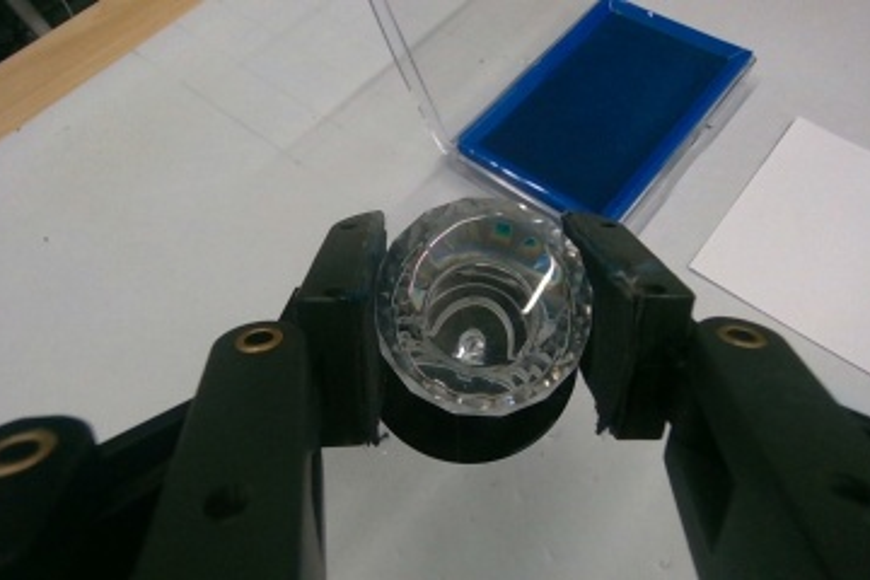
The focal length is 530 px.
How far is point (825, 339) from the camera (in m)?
0.205
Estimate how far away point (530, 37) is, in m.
0.297
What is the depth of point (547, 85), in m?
0.257
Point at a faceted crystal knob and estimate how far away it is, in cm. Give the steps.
Pixel: (484, 296)
Edge pixels: (484, 199), (484, 414)
Apparent span = 414 − 199 = 215 px
Real span ≈ 4.0 cm
Depth = focal length × real span / apparent span = 530 × 4.0 / 215 = 9.9 cm
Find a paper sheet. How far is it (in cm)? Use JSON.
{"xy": [832, 245], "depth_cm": 22.3}
